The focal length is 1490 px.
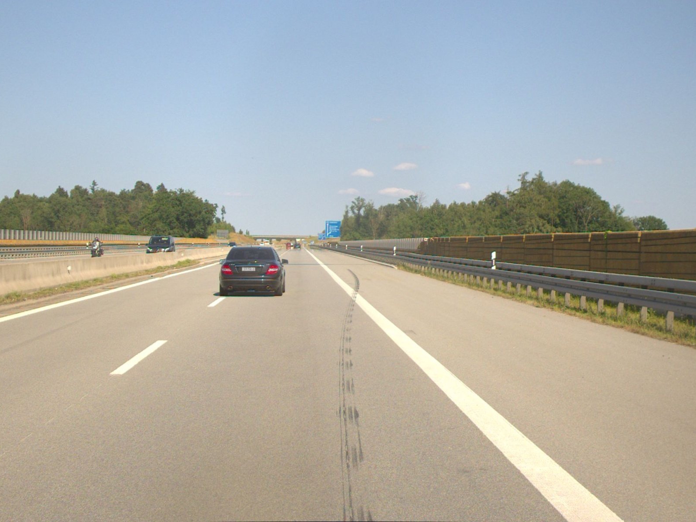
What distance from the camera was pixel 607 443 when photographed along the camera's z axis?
1140 centimetres

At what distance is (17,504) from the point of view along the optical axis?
851cm

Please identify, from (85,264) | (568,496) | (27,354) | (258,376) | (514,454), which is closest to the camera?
(568,496)

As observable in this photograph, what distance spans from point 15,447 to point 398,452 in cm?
280

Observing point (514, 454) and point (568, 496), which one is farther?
point (514, 454)

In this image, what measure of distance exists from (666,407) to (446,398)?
2104 mm

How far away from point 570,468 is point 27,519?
3831 millimetres

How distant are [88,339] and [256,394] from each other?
8.48m

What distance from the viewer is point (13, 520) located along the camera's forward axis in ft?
26.4

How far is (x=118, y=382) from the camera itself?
15895 mm

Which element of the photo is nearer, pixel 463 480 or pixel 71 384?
pixel 463 480

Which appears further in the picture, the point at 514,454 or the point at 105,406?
the point at 105,406

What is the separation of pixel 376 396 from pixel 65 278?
31.4m

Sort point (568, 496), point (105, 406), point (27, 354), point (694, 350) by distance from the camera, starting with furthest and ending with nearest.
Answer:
1. point (694, 350)
2. point (27, 354)
3. point (105, 406)
4. point (568, 496)

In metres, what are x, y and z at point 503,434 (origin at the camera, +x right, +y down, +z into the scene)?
(1.24, 1.37, 11.92)

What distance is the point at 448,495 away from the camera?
904 centimetres

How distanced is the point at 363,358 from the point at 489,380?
3137mm

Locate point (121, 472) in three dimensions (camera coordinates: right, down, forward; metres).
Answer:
(-1.48, 1.38, 9.77)

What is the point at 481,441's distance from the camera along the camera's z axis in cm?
1142

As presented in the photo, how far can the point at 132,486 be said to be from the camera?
9180 mm

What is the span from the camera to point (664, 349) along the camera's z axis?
21.5 meters

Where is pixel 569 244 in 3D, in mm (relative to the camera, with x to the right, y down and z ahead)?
(6855, -501, 46247)

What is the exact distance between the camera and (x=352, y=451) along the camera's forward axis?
428 inches
